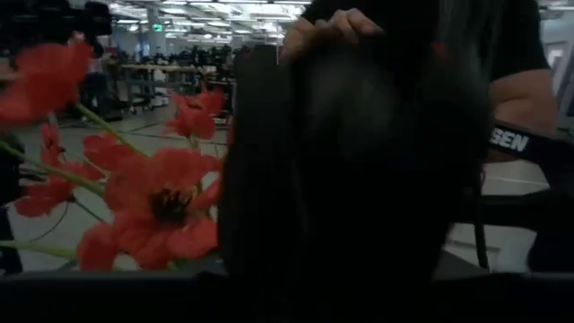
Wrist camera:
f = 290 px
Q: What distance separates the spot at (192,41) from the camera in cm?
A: 484 cm
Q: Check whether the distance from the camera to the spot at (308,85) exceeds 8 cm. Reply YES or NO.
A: NO
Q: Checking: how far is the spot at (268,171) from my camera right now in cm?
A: 6 cm
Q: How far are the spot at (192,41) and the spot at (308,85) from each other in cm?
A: 544 cm
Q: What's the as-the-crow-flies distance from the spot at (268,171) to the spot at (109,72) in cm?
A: 620 cm
